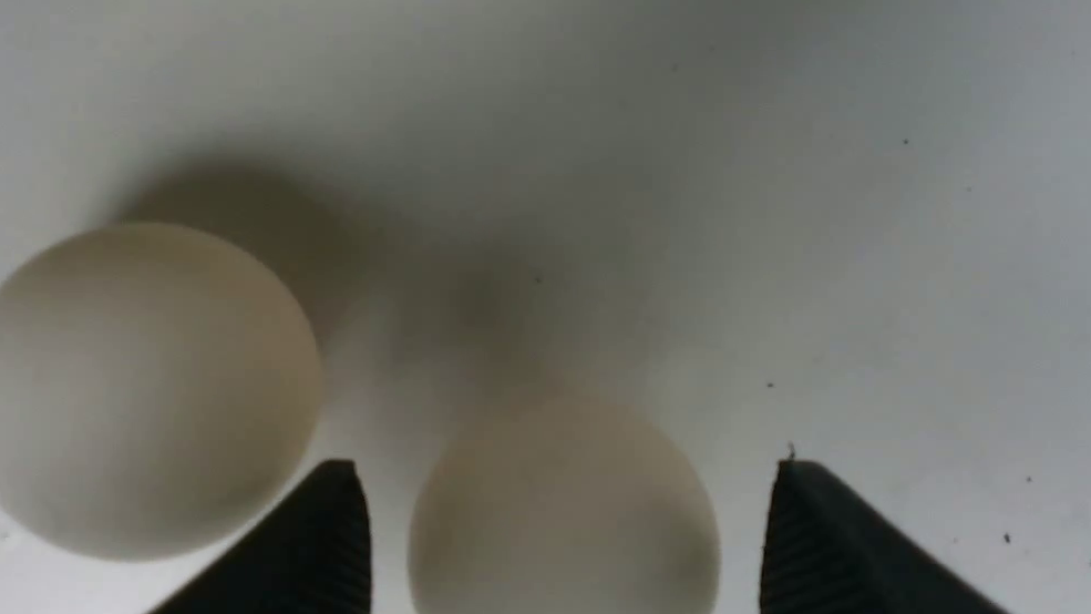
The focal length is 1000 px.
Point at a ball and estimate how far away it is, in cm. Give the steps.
Position in the image: (140, 397)
Edge pixels: (139, 224), (139, 559)
Span in the image = 559 - 224 = 335 px
True span ≈ 3.7 cm
Depth = focal length · true span / span in the image = 1000 · 3.7 / 335 = 11.0 cm
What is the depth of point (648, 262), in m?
0.15
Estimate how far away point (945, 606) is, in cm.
8.4
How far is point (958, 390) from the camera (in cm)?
15.6
